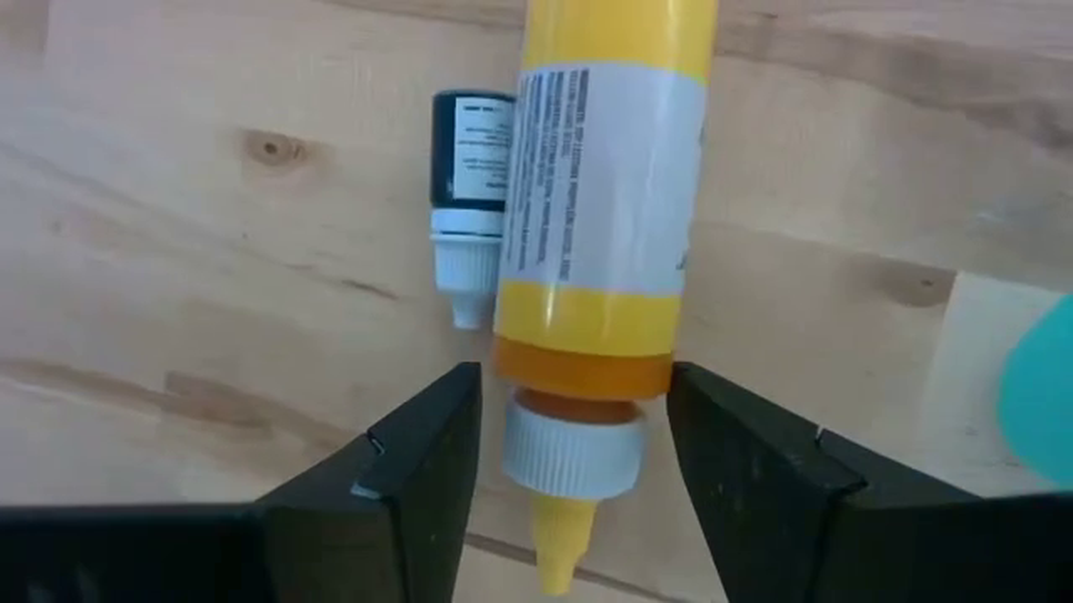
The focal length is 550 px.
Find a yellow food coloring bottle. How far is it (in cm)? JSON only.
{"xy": [604, 201], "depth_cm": 8.9}
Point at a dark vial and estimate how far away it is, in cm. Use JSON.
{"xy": [471, 168], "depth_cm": 10.7}
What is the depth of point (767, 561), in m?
0.075
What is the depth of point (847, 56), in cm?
11.2
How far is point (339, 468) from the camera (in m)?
0.064
